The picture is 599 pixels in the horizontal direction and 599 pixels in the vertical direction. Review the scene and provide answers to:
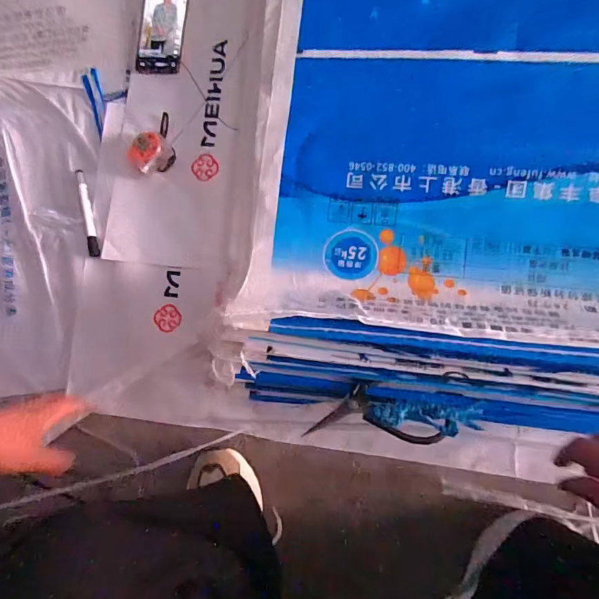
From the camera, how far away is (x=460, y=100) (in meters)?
0.561

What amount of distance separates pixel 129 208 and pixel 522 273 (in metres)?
0.570

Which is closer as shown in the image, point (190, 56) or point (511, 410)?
point (511, 410)

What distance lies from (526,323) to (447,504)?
0.257 metres

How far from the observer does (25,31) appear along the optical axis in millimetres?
671

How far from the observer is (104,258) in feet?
2.041

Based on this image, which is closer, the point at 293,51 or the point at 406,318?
the point at 406,318

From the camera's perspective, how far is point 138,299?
619 millimetres

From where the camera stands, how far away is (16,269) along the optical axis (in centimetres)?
64.3

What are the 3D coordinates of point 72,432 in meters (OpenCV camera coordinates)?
(-0.353, 0.207, 0.602)

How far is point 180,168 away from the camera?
2.072ft

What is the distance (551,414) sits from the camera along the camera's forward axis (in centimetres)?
48.9

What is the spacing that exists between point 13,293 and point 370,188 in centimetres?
59.1

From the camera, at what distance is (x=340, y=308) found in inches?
19.46

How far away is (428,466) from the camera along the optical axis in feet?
1.853

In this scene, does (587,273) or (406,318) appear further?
(587,273)

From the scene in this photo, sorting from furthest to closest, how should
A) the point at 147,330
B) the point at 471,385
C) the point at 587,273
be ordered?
1. the point at 147,330
2. the point at 587,273
3. the point at 471,385

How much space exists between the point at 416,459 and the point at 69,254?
0.609 m

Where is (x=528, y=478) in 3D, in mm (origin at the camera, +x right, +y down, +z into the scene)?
(296, 234, 562)

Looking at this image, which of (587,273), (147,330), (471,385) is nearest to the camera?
(471,385)

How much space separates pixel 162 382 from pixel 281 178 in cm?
34.7

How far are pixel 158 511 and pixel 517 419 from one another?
438 mm

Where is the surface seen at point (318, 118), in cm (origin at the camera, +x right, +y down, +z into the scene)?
(2.4, -25.3, 57.8)
